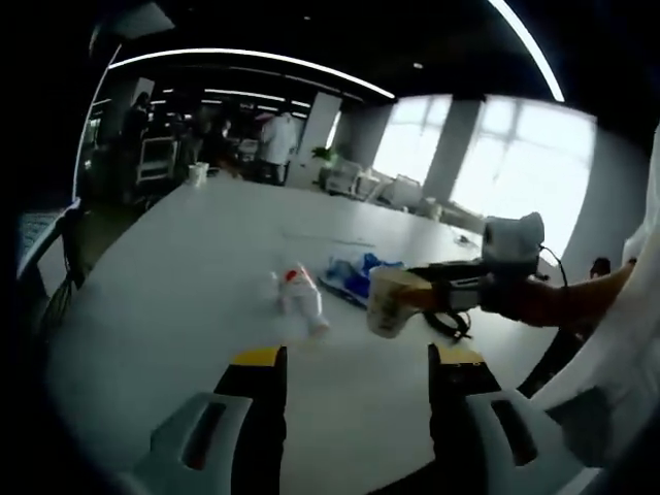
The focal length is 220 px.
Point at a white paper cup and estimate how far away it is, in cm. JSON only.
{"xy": [388, 315], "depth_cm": 25.9}
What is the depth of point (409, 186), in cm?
245.6
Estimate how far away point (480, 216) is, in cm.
241.1
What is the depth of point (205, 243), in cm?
40.8
